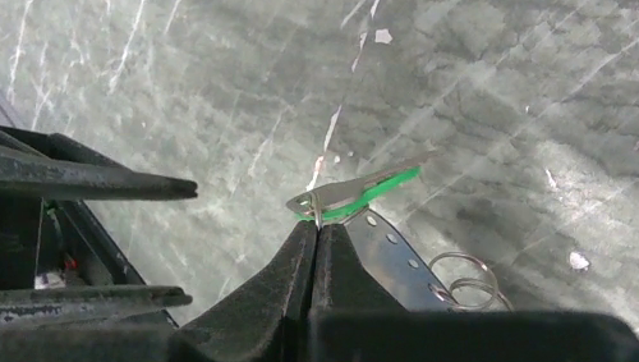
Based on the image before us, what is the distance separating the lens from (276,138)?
0.922 ft

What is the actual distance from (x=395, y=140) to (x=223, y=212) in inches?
5.42

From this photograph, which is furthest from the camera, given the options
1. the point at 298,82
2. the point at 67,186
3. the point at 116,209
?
the point at 116,209

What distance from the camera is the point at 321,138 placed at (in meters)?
0.26

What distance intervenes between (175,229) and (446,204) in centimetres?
21.3

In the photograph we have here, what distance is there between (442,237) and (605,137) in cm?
7.5

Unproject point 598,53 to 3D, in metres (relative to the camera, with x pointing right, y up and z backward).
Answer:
(0.086, 0.039, -0.166)

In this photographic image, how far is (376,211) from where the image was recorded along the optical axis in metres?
0.24

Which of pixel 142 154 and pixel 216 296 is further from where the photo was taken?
pixel 142 154

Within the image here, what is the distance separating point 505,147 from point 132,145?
278mm

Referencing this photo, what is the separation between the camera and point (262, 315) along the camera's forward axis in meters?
0.08

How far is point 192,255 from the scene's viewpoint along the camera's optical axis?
0.36m

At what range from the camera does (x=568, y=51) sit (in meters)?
0.17

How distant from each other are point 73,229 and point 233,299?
1.392 ft

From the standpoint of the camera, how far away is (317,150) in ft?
0.86

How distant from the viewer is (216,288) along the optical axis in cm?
34.9

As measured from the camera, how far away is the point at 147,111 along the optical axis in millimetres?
366

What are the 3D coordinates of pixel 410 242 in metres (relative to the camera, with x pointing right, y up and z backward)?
(0.038, -0.026, -0.233)

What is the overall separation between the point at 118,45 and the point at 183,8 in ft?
0.28

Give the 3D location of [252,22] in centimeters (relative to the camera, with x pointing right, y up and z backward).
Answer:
(-3.3, 7.9, -27.6)

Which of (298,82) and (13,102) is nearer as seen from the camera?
(298,82)

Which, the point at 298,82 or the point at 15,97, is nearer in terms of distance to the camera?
the point at 298,82

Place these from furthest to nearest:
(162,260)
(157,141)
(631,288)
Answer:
(162,260), (157,141), (631,288)
